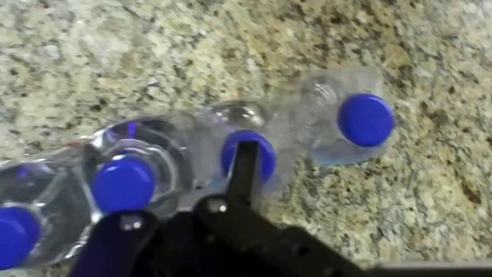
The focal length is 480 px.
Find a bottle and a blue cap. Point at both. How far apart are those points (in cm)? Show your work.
Bottle: at (344, 110), depth: about 27.0 cm
Blue cap: at (3, 234), depth: about 24.3 cm
Difference across the image: about 18.4 cm
Depth difference = 27.0 - 24.3 = 2.7 cm
Total distance = sqrt(difference across the image^2 + depth difference^2) = sqrt(18.4^2 + 2.7^2) = 18.6 cm
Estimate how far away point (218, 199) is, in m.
0.116
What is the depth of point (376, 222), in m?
0.466
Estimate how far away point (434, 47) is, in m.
0.466
